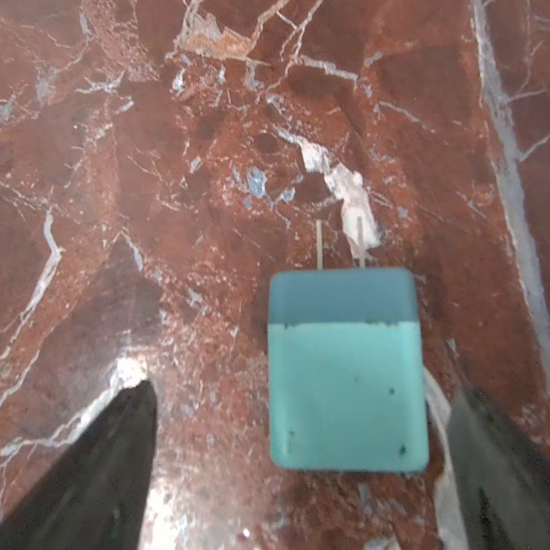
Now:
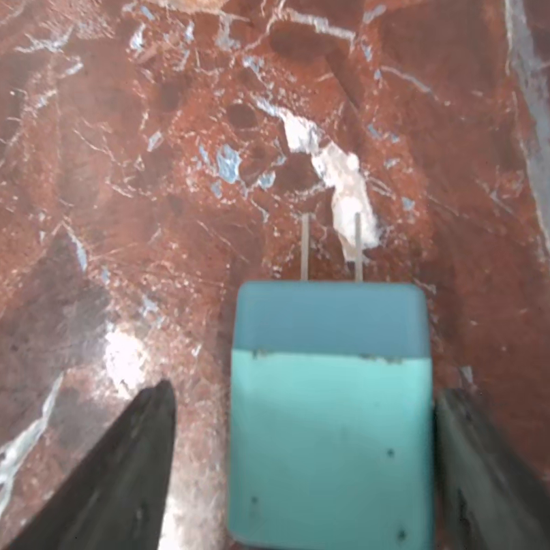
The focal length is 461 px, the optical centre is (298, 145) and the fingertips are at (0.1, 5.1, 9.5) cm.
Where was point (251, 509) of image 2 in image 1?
[290, 440]
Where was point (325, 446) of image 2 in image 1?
[343, 390]
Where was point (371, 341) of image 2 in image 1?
[374, 310]
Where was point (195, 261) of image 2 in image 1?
[232, 261]
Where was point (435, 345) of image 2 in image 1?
[425, 320]
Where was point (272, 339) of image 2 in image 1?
[298, 314]
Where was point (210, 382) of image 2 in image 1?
[246, 356]
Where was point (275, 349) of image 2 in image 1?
[301, 321]
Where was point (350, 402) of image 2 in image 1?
[360, 356]
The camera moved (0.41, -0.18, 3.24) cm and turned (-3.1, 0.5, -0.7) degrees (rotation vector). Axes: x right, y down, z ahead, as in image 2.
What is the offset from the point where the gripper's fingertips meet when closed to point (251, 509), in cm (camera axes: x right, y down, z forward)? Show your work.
Match in image 1: (290, 440)
Lens distortion: small
Without the rotation = (290, 440) rotated by (3.1, -0.5, 0.7) degrees = (283, 406)
Shift in y = 406 - 509 = -103 px
Pixels from centre = 406 - 145 = 261 px
Depth = (focal length * move down - pixels from centre * move ahead) / shift = (461 * (-0.18) - 261 * 3.24) / (-103) = (-82.98 - 845.64) / (-103) = -928.62 / (-103) = 9.0 cm
Right of the camera ≈ -0.9 cm
Down from the camera ≈ 6.7 cm
From the fingertips = (right, down, depth) - fingertips = (-0.9, 6.7, 9.0) - (0.1, 5.1, 9.5) = (-1.0, 1.6, -0.5) cm
Between the fingers? maybe
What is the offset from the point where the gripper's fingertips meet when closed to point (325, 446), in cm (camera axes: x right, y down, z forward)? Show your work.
Match in image 1: (343, 390)
Lens distortion: small
Without the rotation = (343, 390) rotated by (3.1, -0.5, 0.7) degrees = (335, 359)
Shift in y = 359 - 446 = -87 px
Pixels from centre = 359 - 145 = 214 px
Depth = (focal length * move down - pixels from centre * move ahead) / shift = (461 * (-0.18) - 214 * 3.24) / (-87) = (-82.98 - 693.36) / (-87) = -776.34 / (-87) = 8.9 cm
Right of the camera ≈ 0.5 cm
Down from the camera ≈ 5.4 cm
From the fingertips = (right, down, depth) - fingertips = (0.5, 5.4, 8.9) - (0.1, 5.1, 9.5) = (0.4, 0.3, -0.6) cm
Between the fingers? yes
